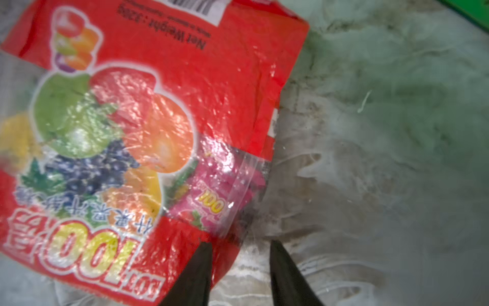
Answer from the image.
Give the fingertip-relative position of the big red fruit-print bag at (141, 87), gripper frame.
45 mm to the left; 78 mm up; 17 mm forward.
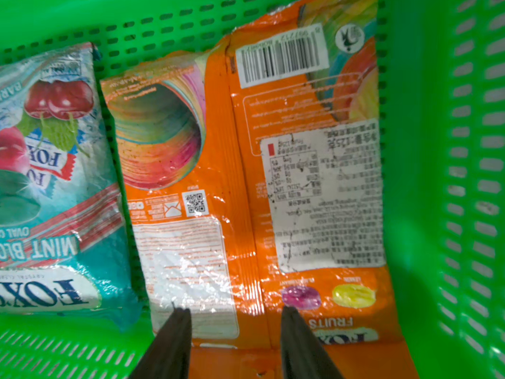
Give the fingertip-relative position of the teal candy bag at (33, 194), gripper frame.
111 mm to the left; 24 mm up; 51 mm forward.
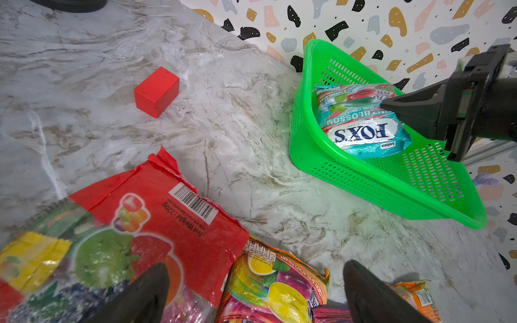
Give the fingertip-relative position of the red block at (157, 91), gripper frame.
122 mm to the left; 66 mm up; 179 mm forward.
